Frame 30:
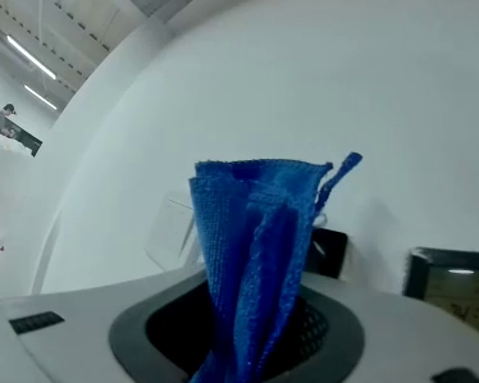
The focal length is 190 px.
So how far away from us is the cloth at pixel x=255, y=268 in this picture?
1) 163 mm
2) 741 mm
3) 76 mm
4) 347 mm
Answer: 3)
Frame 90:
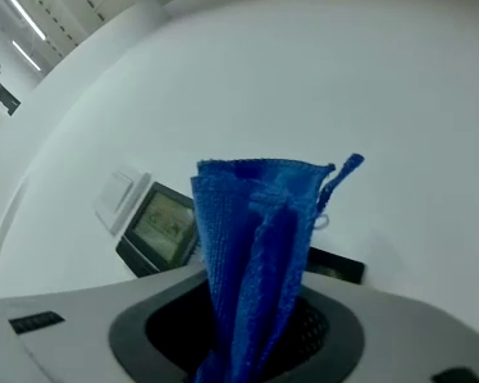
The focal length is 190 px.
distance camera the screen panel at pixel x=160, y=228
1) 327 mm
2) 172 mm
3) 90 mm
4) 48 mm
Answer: 2)
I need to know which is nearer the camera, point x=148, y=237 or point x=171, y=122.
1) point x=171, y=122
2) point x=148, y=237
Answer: 2)
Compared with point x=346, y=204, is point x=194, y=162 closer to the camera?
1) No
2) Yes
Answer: 1)
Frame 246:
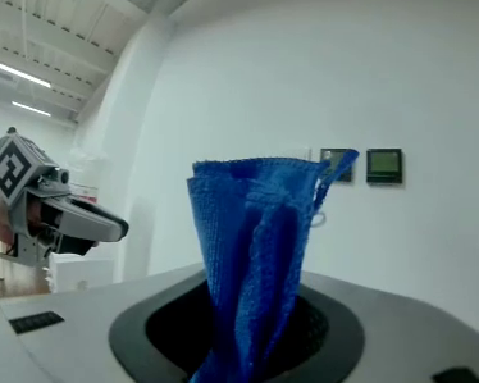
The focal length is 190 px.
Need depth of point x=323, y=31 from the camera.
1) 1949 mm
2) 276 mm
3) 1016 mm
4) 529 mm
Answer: 4)
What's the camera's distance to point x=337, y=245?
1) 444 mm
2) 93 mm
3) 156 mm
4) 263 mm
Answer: 1)
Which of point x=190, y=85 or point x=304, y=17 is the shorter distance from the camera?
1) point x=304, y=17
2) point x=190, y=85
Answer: 1)
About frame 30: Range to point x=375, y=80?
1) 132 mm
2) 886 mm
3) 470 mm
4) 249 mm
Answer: 1)
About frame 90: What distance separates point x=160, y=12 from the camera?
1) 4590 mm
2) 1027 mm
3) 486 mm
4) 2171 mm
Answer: 2)
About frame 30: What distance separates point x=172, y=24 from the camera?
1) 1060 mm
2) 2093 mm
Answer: 1)
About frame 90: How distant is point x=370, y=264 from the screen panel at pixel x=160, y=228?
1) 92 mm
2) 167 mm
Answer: 2)
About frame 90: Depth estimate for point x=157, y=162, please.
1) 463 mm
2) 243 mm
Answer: 2)
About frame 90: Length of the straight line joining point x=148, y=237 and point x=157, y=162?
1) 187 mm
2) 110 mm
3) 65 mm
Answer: 2)
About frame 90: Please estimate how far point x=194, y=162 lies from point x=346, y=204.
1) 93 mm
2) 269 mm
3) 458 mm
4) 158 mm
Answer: 4)
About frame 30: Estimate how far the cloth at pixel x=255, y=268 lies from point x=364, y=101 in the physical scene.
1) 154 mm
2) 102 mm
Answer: 1)
